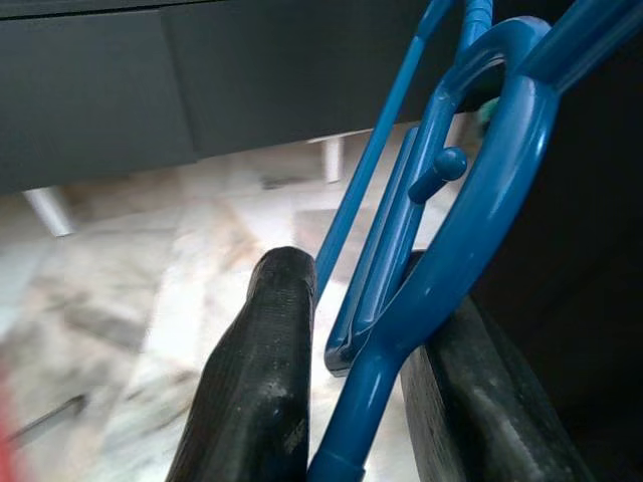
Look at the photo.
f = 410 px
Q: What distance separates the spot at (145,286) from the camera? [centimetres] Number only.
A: 90.5
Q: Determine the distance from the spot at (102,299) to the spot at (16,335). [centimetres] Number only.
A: 17.2
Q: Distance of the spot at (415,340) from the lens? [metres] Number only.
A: 0.064
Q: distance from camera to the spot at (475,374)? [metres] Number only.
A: 0.058
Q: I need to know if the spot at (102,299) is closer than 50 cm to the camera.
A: no
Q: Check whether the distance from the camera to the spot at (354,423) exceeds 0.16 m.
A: no
